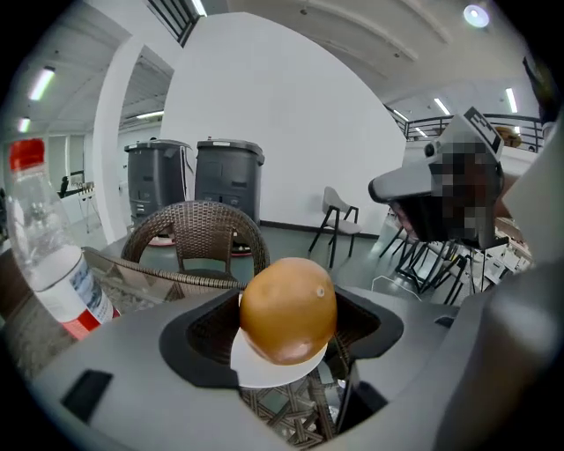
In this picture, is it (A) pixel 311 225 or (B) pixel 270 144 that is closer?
(B) pixel 270 144

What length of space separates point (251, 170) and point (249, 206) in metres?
0.30

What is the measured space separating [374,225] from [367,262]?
0.99 meters

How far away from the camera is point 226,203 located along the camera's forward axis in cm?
104.2

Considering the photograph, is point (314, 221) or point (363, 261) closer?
point (363, 261)

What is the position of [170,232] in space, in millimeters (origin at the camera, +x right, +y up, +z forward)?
(-1176, -90, 1155)

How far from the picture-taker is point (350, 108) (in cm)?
140.9

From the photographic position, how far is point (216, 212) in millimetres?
538

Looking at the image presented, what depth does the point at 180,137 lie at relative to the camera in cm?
136.3

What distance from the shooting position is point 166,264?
94.4 centimetres

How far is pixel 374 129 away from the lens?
60.40 inches

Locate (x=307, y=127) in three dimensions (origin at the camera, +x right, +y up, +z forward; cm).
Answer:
(31.9, 127.4, 150.3)

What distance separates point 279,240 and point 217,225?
46.35 inches

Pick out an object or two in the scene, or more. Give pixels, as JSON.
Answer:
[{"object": "food", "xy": [288, 309]}, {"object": "plate", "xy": [265, 373]}]

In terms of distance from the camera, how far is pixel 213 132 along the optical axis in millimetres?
1413

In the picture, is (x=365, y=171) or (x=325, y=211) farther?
(x=365, y=171)

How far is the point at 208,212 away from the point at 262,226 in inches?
55.35

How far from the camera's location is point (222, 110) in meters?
1.31
